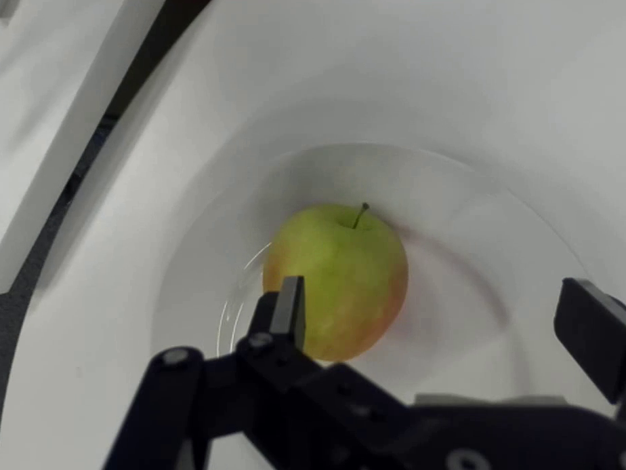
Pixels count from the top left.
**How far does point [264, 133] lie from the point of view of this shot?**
278 millimeters.

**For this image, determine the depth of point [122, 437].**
84 millimeters.

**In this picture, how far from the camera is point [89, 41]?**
278 millimeters.

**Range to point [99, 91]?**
296 millimeters.

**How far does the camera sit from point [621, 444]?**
71 millimeters.

